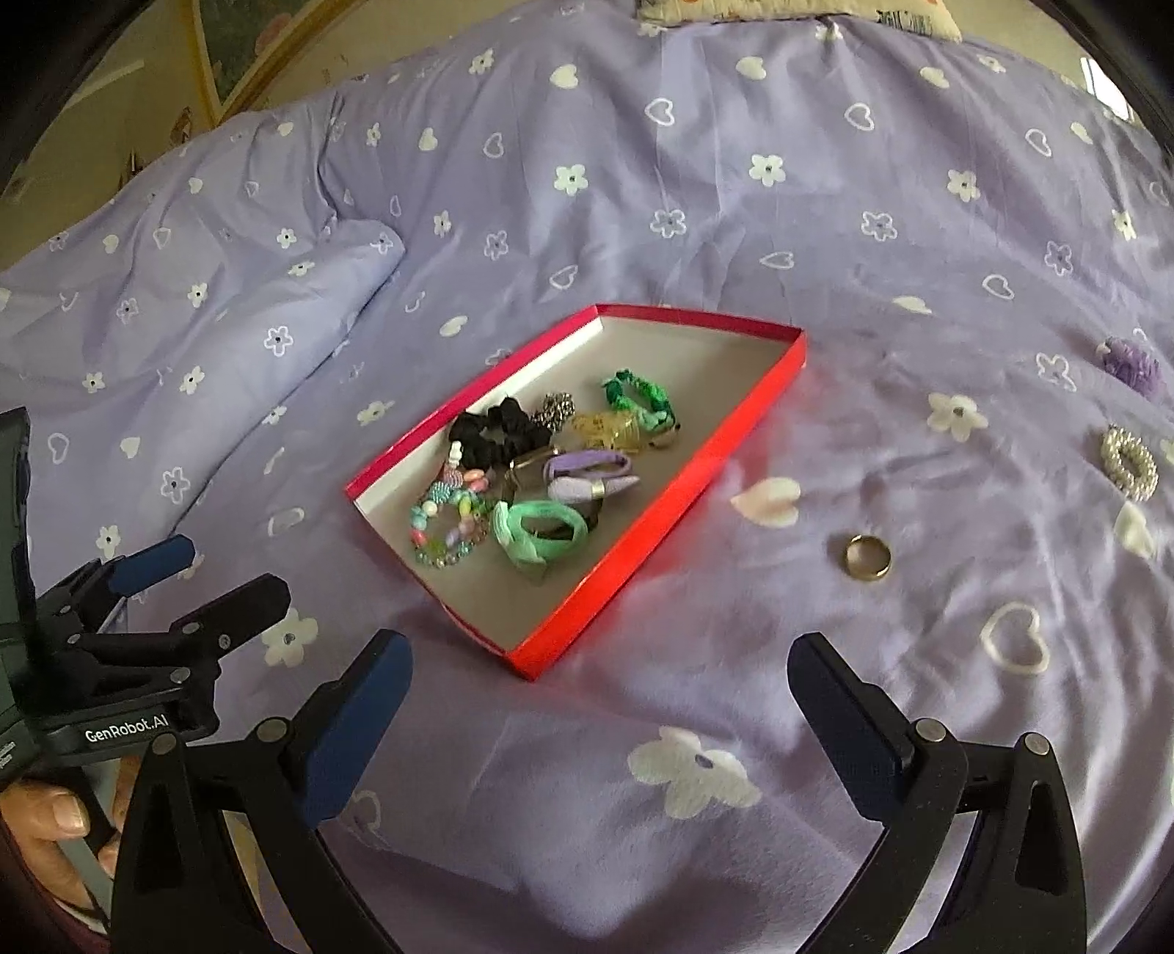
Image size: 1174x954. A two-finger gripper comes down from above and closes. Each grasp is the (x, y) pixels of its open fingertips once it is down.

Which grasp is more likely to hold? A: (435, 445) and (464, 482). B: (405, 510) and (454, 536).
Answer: B

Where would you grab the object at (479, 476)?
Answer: [[427, 487], [458, 542]]

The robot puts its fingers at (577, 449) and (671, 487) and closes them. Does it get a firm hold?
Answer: No

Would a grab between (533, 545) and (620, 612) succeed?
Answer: No

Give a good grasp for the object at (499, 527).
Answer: [[539, 486], [613, 536]]

